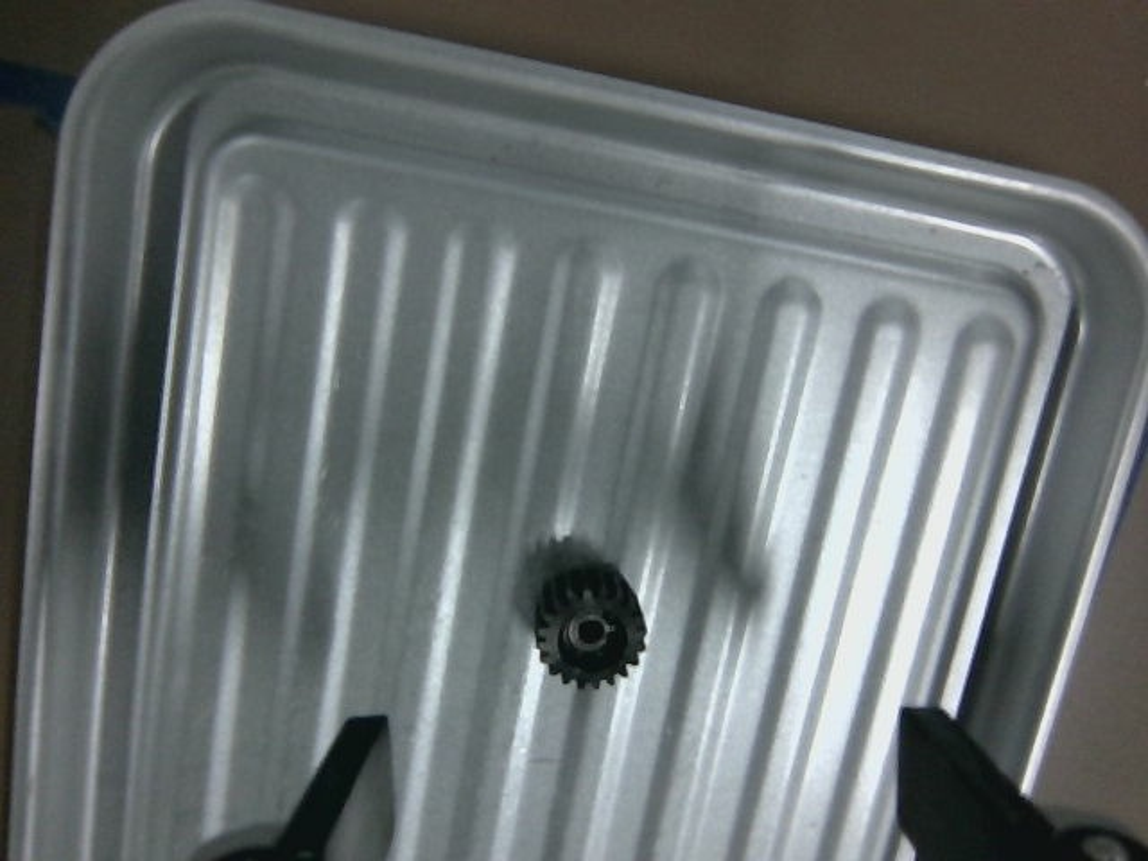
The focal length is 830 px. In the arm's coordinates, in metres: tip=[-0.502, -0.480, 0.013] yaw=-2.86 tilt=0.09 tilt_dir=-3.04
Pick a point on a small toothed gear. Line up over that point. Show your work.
Small toothed gear: pixel (587, 614)
Spot straight below the gripper: (626, 694)
Error right in the image ≈ -0.008 m
Error up in the image ≈ 0.022 m
Image right, in the arm's axes = (cos(yaw), sin(yaw)) = (cos(-2.86), sin(-2.86)) = (-0.961, -0.278)
Image up, in the arm's axes = (-sin(yaw), cos(yaw)) = (0.278, -0.961)
Move = error right × image right + error up × image up = -0.008 × (-0.961, -0.278) + 0.022 × (0.278, -0.961) = (0.014, -0.019) m
New position = tip + move = (-0.502, -0.480) + (0.014, -0.019) = (-0.488, -0.499) m
Distance to move = √(0.014² + (-0.019)²) = 0.024 m
Already lined up (within 0.02 m)? 0.024 ≥ 0.02, so no
